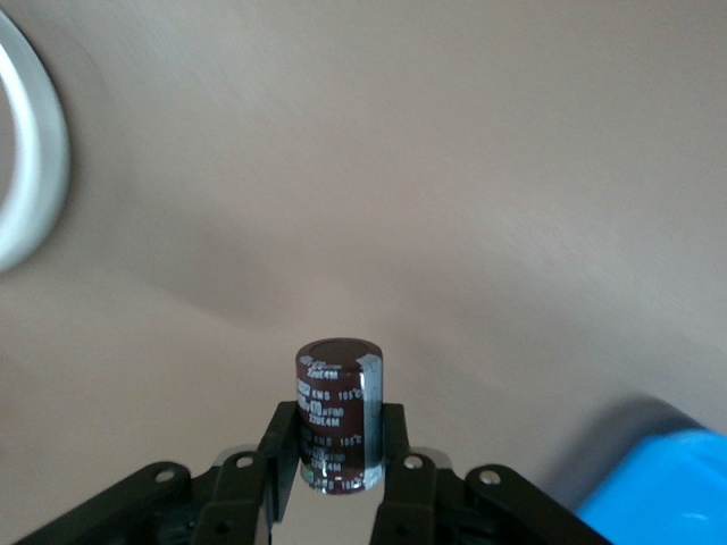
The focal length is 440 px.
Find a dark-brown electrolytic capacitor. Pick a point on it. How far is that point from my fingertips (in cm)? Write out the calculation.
Where the fingertips would meet: pixel (339, 443), depth ≈ 16.4 cm
Dark-brown electrolytic capacitor: pixel (337, 392), depth ≈ 14.2 cm
Ahead = object depth - fingertip depth = 14.2 - 16.4 = -2.2 cm
Right of the fingertips ≈ 0.1 cm
Down from the fingertips ≈ -2.5 cm
Distance = √(ahead² + right² + down²) = √((-2.2)² + 0.1² + (-2.5)²) = 3.3 cm
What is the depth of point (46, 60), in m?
0.22
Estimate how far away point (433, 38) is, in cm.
22.5
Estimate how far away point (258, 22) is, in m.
0.22
